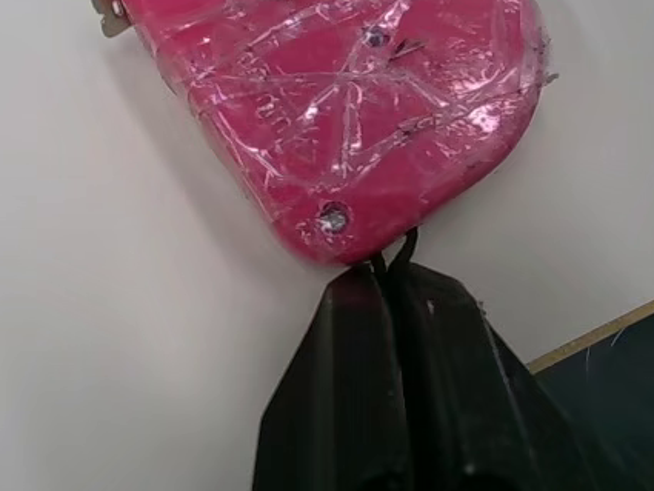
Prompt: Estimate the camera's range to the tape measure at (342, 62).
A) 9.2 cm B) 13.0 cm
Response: A

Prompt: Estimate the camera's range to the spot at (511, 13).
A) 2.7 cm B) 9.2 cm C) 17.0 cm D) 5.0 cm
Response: B

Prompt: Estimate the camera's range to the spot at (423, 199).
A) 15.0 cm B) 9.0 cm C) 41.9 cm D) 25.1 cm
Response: B

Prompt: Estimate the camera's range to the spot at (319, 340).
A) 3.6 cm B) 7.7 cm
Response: B

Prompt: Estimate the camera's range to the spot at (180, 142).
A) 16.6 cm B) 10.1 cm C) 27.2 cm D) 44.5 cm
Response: B

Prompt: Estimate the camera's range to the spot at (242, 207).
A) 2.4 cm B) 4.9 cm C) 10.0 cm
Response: C

